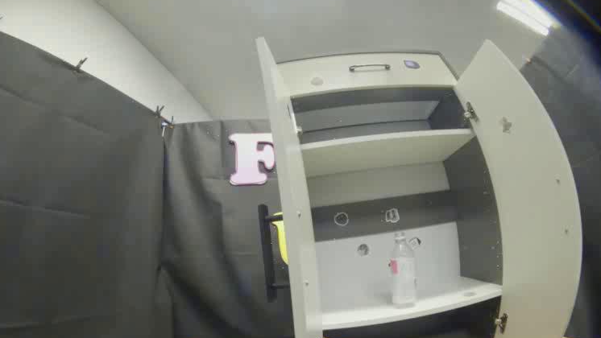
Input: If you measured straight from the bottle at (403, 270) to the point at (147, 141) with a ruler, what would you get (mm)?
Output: Approximately 1290mm
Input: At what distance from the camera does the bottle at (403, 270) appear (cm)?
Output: Approximately 55.1cm
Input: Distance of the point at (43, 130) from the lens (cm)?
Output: Approximately 53.5cm
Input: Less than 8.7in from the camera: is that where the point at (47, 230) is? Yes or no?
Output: No
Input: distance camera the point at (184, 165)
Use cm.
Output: Approximately 121.7cm
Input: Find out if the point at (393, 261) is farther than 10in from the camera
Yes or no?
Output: Yes
